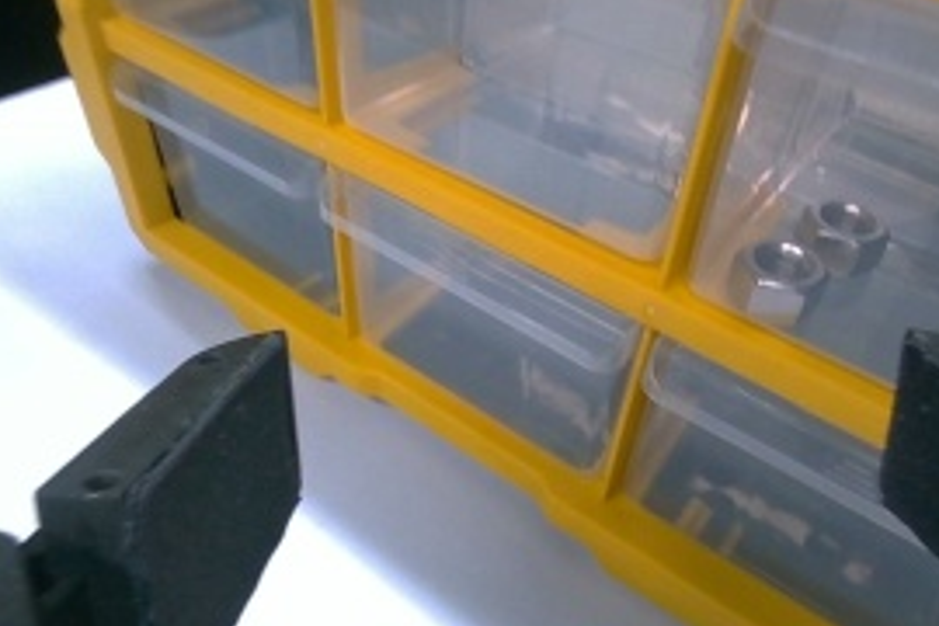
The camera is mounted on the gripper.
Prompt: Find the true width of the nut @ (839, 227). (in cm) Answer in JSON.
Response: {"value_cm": 1.9}

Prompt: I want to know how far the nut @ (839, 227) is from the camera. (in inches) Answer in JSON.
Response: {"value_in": 6.4}

